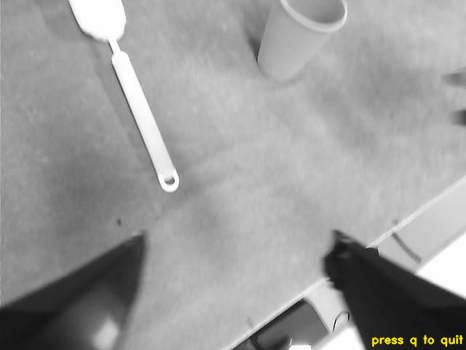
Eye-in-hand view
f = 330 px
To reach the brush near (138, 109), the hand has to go left.
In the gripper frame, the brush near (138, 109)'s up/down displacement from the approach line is 1.3cm up.
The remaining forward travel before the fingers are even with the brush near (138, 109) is 24.2cm.
